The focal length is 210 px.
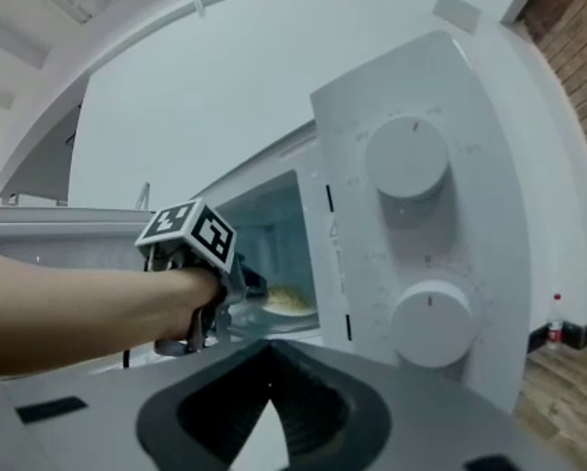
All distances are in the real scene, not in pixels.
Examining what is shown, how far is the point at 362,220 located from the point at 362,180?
0.076 feet

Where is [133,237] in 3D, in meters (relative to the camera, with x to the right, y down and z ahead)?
(-0.255, 0.003, 0.281)

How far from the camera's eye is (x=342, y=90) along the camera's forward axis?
0.395ft

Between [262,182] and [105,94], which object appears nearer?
[262,182]

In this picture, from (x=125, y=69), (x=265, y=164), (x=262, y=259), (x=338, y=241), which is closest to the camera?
(x=338, y=241)

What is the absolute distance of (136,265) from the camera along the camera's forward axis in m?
0.282

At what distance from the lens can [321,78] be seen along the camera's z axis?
71.8 centimetres

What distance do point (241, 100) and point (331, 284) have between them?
2.841 feet

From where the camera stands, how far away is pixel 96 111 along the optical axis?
0.891m

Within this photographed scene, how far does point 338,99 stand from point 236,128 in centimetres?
74.5

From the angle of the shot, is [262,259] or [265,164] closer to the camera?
[265,164]

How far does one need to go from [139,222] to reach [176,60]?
112.7 cm

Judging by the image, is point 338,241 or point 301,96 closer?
point 338,241

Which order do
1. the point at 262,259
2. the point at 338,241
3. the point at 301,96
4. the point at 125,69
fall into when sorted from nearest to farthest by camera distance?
the point at 338,241 < the point at 262,259 < the point at 301,96 < the point at 125,69

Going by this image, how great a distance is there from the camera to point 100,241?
0.235 metres

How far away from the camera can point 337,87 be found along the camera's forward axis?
0.122m

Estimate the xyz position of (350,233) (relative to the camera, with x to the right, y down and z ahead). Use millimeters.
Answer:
(34, -1, 124)

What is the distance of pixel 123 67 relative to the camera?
2.942 ft

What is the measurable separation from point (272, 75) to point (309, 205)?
0.863m

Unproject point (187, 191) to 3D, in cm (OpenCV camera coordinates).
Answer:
(-41.0, -17.2, 74.5)

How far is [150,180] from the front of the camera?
77.5 cm

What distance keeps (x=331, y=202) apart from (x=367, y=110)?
7.1 centimetres

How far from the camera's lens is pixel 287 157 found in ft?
0.612
